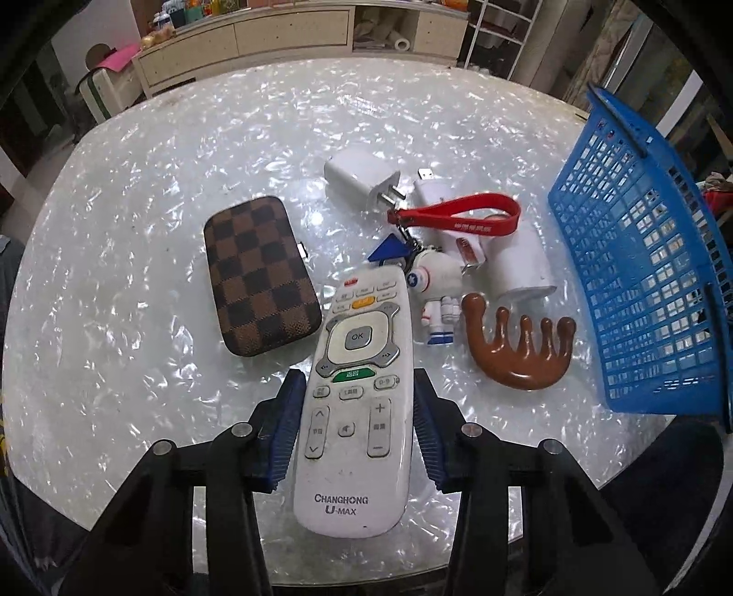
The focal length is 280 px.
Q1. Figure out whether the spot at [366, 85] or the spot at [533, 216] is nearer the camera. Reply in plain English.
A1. Closer: the spot at [533, 216]

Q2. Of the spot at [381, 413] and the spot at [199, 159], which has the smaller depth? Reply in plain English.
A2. Looks like the spot at [381, 413].

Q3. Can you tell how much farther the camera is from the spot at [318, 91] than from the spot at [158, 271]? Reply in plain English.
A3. 0.081 meters more distance.

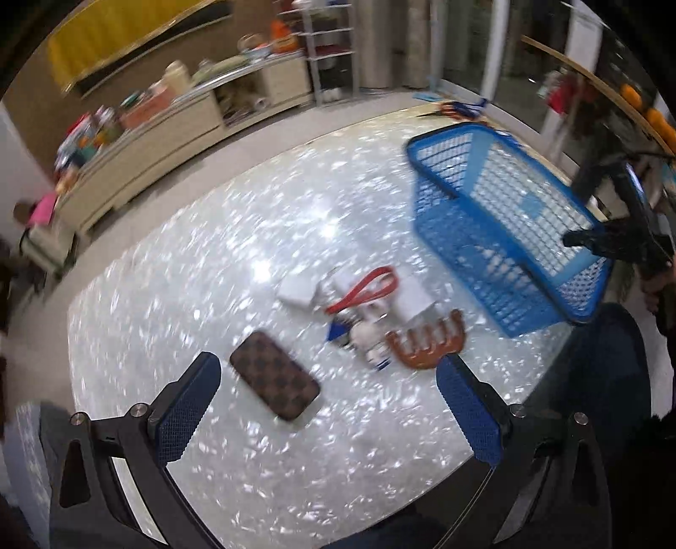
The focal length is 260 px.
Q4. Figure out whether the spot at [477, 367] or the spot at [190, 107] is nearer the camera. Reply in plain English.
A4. Closer: the spot at [477, 367]

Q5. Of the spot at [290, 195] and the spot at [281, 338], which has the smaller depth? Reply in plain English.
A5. Looks like the spot at [281, 338].

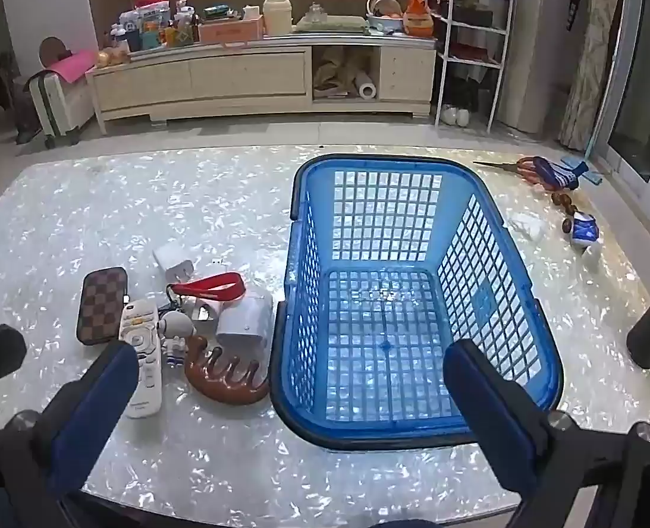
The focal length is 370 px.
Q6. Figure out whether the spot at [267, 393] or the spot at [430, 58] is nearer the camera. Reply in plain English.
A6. Closer: the spot at [267, 393]

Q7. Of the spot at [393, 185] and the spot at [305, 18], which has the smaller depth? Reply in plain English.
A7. Looks like the spot at [393, 185].

